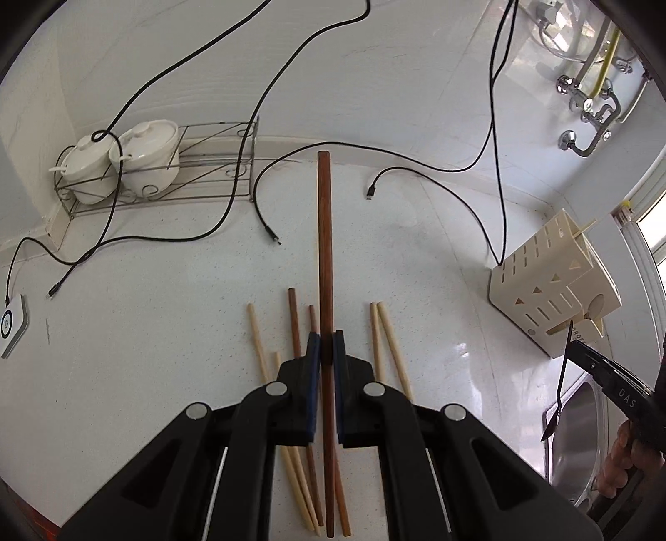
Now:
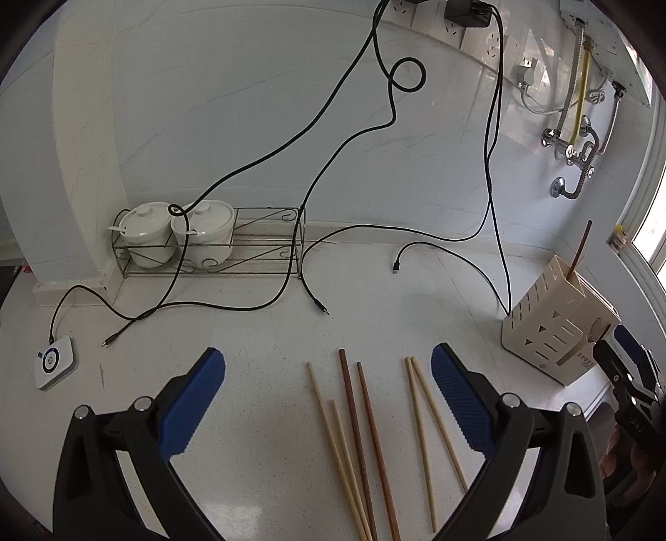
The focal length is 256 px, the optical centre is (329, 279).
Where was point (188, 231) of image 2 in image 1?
[122, 157]
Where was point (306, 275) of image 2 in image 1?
[259, 198]
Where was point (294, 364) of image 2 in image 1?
[233, 305]
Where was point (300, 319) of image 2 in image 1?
[246, 250]
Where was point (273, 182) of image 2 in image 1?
[227, 93]
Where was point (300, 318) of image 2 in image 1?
[246, 249]
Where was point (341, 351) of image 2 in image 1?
[291, 290]
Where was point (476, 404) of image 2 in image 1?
on the gripper
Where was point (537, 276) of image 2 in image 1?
[536, 228]
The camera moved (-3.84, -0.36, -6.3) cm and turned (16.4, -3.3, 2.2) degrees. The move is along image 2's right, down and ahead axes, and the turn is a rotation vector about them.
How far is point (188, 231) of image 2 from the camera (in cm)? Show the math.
In image 1: (122, 157)
Lens distortion: too large to triangulate
Depth by eye ≈ 29.8 cm
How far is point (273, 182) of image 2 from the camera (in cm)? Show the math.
In image 1: (227, 93)
Lens distortion: too large to triangulate
Depth by eye ≈ 38.7 cm
